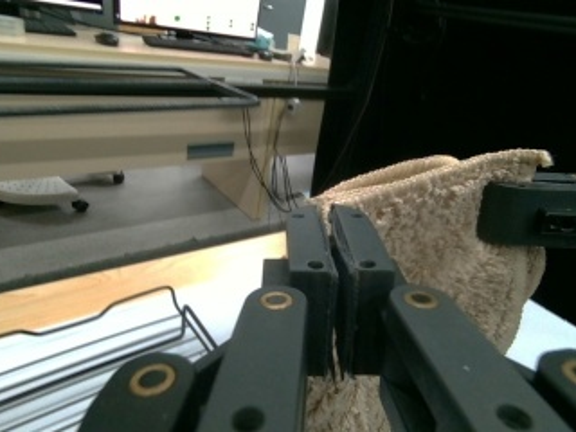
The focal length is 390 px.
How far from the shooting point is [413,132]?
1.58m

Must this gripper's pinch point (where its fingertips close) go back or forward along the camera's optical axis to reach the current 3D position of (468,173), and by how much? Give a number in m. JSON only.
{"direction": "forward", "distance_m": 0.033}

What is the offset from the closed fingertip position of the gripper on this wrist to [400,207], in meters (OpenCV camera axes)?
(0.029, -0.010, 0.015)

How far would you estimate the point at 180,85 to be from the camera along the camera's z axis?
3.547ft

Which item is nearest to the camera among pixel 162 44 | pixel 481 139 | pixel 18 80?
pixel 18 80

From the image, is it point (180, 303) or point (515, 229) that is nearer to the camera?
point (515, 229)

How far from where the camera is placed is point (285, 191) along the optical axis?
1968 millimetres

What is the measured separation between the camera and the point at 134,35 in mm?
1582

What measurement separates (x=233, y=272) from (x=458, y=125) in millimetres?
1204

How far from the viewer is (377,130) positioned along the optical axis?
1578 mm

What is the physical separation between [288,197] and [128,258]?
0.84m

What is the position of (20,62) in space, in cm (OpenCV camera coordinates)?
(-74.1, -42.7, 106.5)

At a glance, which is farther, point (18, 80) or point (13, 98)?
point (13, 98)

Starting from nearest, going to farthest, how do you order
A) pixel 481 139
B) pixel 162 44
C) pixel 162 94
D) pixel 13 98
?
1. pixel 162 94
2. pixel 13 98
3. pixel 481 139
4. pixel 162 44

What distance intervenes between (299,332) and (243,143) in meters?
1.69

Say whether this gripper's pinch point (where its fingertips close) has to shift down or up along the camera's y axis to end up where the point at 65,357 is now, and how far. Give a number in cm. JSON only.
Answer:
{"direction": "down", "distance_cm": 12.4}

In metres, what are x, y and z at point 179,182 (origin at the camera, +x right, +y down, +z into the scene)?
(-0.604, -0.185, 2.159)

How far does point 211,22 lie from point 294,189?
0.87 m

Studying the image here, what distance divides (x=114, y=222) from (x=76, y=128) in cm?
52.9

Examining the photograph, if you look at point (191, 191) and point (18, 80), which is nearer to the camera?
point (18, 80)

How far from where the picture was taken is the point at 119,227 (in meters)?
1.68

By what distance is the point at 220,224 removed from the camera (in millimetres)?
1841

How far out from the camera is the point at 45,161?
1275mm

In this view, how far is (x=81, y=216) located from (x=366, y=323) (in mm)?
1868

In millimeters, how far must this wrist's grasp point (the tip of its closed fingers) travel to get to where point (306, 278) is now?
38

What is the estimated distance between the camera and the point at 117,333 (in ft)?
1.29

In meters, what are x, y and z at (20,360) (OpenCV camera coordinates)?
(-0.242, 0.131, 0.348)
